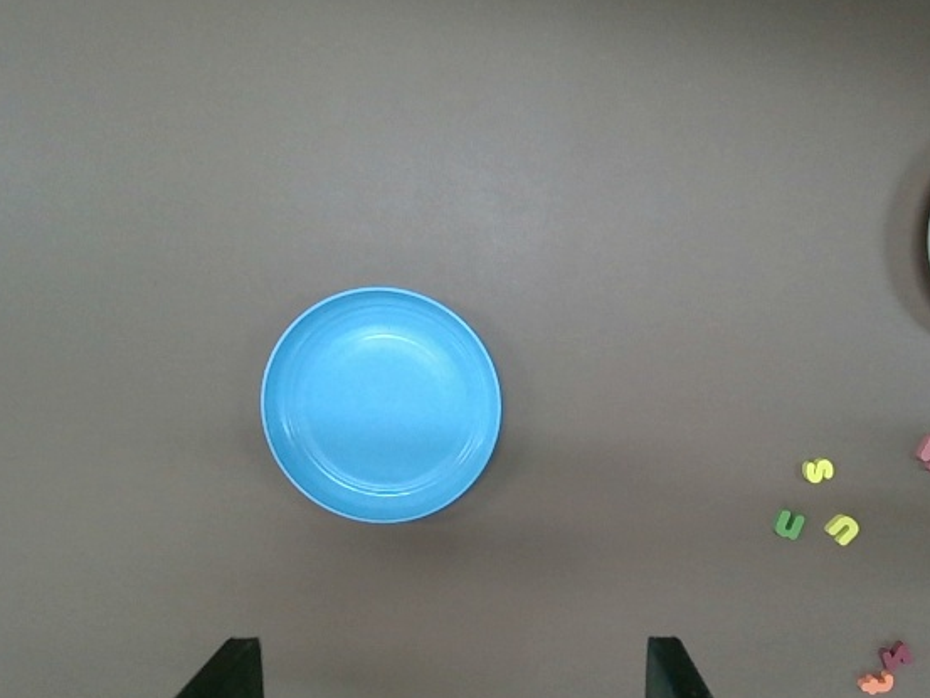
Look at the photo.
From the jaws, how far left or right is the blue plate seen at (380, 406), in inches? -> Left by 3.6 inches
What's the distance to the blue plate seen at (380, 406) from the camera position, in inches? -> 22.0 inches
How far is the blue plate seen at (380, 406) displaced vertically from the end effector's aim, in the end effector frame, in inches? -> Up by 1.0 inches
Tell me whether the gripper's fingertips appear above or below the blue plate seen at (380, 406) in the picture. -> Below
